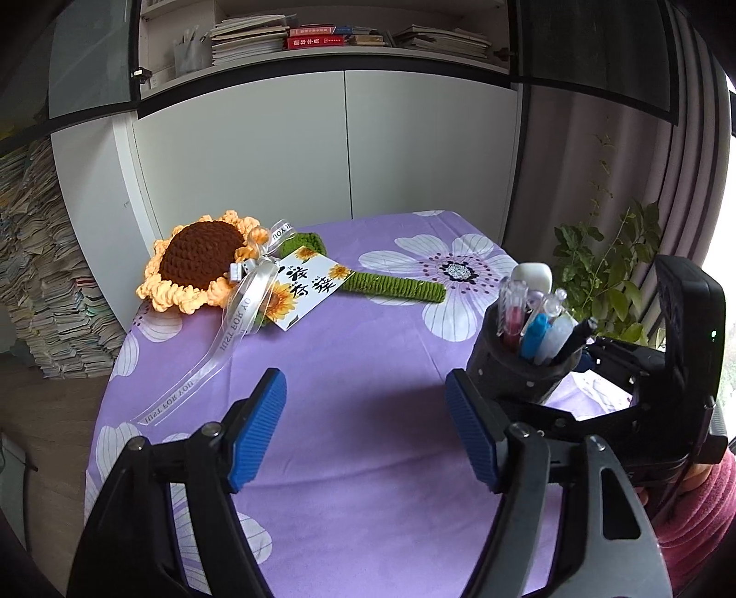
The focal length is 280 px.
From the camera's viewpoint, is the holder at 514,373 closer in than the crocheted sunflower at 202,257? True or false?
true
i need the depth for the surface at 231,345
10.3 inches, roughly.
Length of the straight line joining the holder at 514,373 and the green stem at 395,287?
Around 7.9 inches, point to point.
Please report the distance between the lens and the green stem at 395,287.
12.6 inches from the camera.
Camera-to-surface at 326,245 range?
Its depth is about 17.1 inches.
